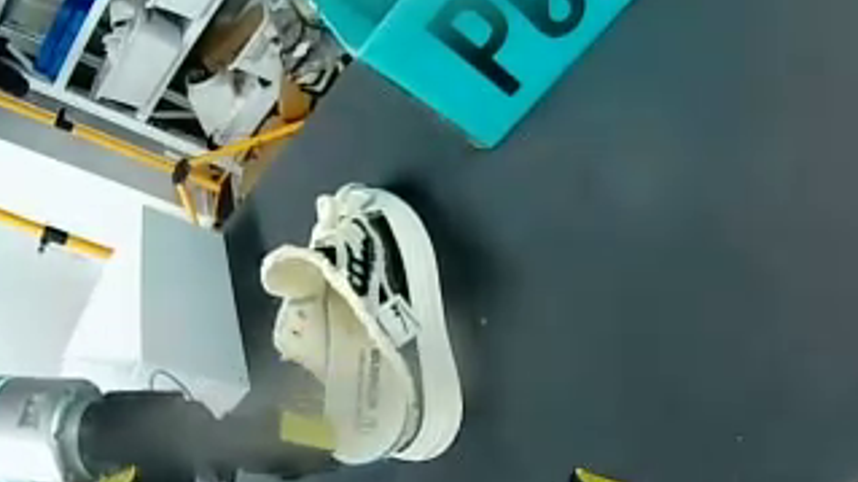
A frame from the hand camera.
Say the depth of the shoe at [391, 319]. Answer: 41.5 centimetres
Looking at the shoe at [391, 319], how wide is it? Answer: 13.4 centimetres
